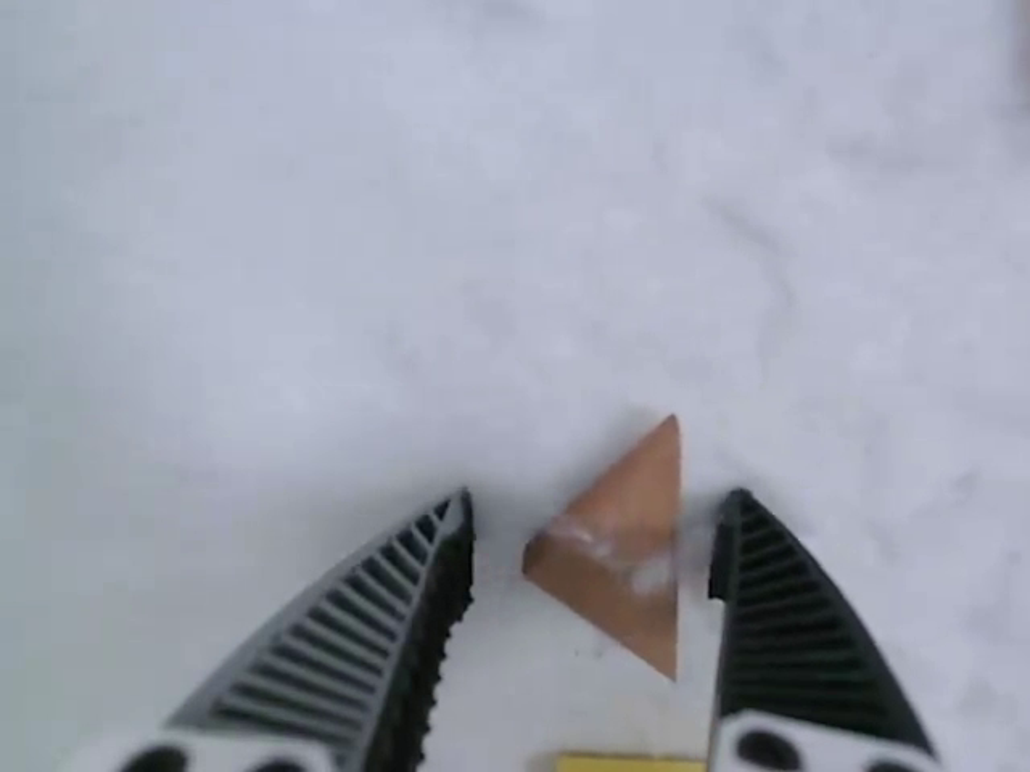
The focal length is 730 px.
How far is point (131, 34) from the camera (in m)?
0.088
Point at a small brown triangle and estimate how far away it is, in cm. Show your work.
Position in the image: (620, 547)
Endpoints: (529, 542), (680, 547)
Apparent size = √((680 − 529)² + (547 − 542)²) = 151 px
Physical size ≈ 2.5 cm
Depth = focal length × physical size / apparent size = 730 × 2.5 / 151 = 12.1 cm
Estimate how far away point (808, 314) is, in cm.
10.4
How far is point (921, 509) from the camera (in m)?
0.118
